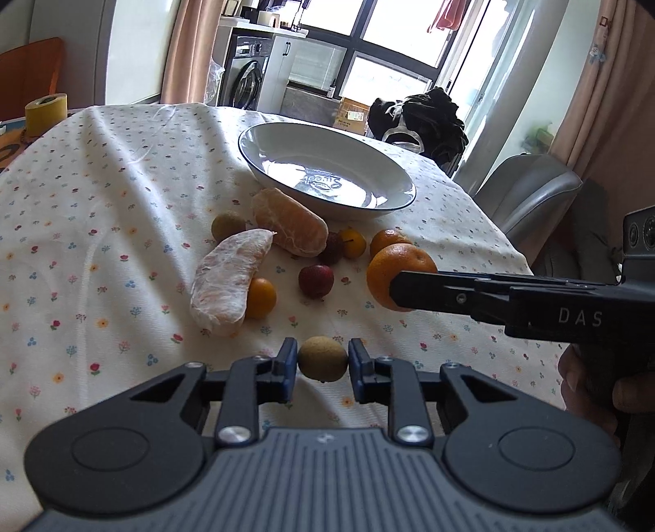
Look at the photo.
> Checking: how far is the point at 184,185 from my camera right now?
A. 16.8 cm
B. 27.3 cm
B
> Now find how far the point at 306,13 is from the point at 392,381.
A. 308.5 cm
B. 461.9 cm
A
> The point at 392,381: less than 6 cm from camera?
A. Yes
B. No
B
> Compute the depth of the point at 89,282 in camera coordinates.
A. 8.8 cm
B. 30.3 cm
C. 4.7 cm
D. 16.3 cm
D
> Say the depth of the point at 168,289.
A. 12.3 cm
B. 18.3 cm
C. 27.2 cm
B
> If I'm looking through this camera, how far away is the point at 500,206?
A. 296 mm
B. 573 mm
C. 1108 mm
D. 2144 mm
C
